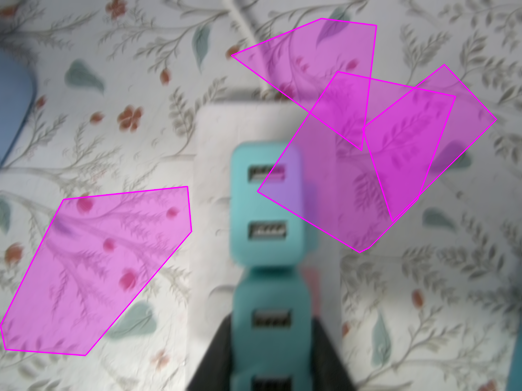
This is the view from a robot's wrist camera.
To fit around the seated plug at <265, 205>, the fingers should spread 26 mm.
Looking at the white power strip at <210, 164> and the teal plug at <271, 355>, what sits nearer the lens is the teal plug.
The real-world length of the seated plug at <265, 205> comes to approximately 40 mm.
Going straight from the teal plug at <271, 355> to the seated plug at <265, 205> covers 44 mm.
